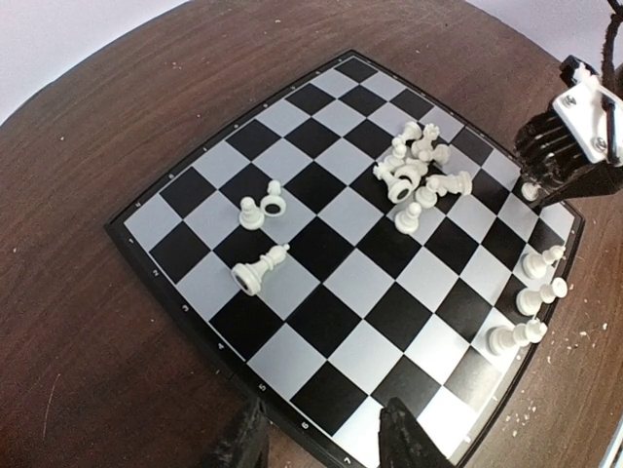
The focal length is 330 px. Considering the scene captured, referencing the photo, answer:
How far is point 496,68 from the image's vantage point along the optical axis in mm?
333

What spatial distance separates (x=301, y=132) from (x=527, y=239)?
0.19m

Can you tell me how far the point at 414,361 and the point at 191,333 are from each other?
0.13 metres

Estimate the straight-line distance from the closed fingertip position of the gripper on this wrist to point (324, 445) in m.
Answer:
0.09

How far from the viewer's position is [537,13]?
0.37 m

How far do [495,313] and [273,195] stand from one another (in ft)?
0.53

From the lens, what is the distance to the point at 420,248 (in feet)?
0.68

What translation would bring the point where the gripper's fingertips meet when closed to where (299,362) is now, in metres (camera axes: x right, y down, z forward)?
(-0.013, 0.013, 0.082)

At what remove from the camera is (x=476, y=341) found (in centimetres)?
18.3

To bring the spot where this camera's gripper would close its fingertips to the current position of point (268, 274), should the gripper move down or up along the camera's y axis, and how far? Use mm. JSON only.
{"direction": "up", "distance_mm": 34}

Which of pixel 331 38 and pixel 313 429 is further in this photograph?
pixel 331 38

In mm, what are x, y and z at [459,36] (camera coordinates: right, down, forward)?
(189, -280, 357)

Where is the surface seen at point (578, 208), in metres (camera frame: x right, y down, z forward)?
(0.256, -0.035, 0.254)

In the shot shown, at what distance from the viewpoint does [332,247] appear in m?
0.20

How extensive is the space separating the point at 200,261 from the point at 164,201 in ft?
0.18

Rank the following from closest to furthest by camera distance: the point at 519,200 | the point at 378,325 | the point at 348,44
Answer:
the point at 378,325 → the point at 519,200 → the point at 348,44

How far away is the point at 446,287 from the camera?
0.20m

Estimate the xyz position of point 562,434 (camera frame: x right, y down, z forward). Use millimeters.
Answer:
(182, 143, 172)

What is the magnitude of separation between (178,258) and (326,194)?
0.346ft

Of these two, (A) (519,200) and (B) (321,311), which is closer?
(B) (321,311)

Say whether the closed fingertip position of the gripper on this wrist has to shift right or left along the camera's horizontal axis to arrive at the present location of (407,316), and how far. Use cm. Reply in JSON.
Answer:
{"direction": "right", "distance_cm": 5.1}

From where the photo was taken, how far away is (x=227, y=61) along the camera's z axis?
0.982ft

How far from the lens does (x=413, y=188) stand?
0.21 metres

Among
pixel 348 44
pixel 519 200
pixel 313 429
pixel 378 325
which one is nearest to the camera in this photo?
pixel 313 429

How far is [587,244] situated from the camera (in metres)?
0.24

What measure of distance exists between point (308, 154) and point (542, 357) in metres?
0.23

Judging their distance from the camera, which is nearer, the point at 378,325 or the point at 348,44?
the point at 378,325
